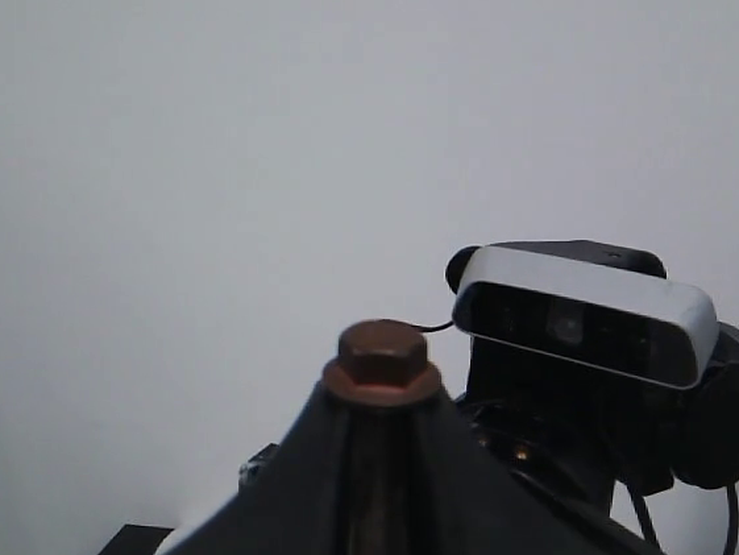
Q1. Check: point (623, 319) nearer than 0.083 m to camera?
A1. No

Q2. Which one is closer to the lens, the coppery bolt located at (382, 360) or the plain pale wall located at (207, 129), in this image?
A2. coppery bolt

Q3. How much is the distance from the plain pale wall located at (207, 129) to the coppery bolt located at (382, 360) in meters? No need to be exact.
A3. 0.65

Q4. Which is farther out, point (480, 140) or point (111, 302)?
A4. point (111, 302)

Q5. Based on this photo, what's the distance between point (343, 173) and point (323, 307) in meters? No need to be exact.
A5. 0.16

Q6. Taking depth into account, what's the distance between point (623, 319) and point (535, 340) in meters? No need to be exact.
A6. 0.03

